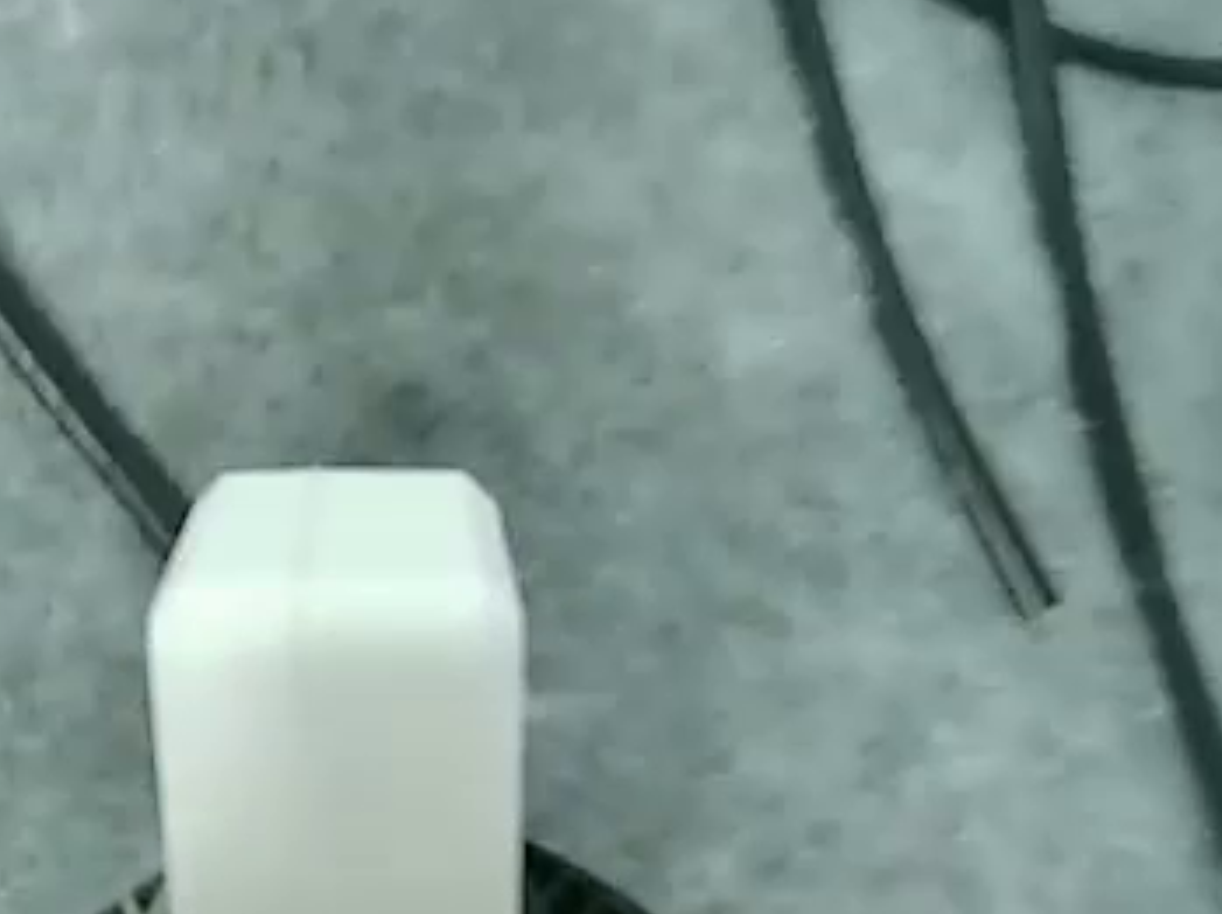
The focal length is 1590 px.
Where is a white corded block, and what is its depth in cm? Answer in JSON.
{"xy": [390, 905], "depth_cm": 10.3}
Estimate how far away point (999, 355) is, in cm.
15.2
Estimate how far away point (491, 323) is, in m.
0.145
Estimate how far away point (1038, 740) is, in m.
0.160
